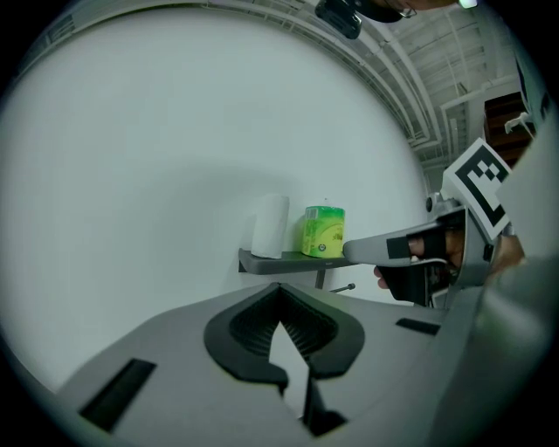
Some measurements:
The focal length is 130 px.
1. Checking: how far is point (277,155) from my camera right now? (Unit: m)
About 0.291 meters from the camera.
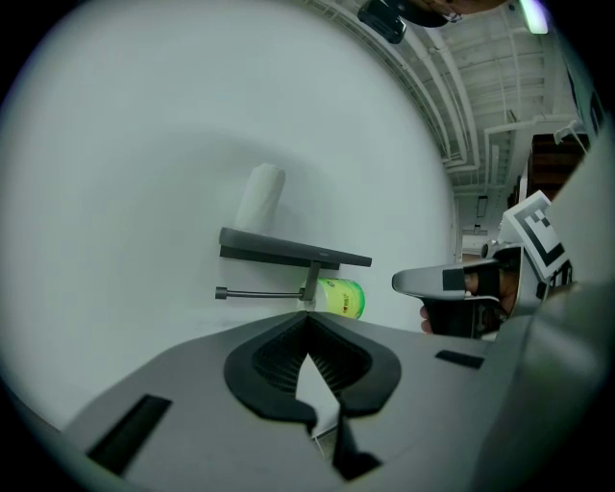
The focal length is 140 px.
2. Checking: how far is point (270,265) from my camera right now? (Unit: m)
About 0.273 meters from the camera.
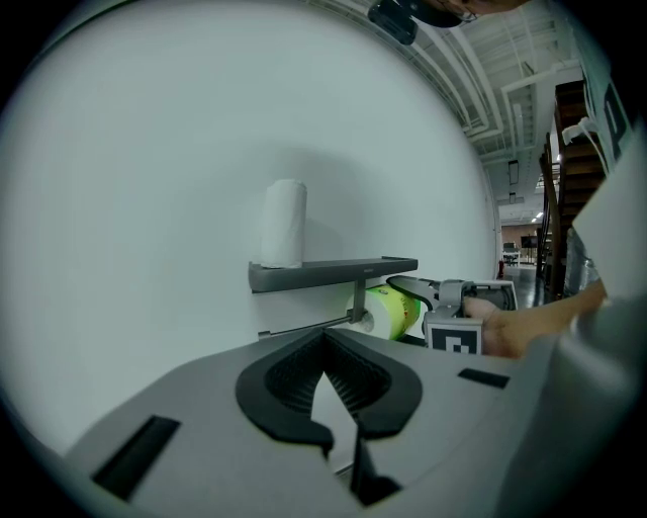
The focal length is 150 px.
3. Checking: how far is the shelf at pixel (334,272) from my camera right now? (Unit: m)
About 0.175 meters from the camera.
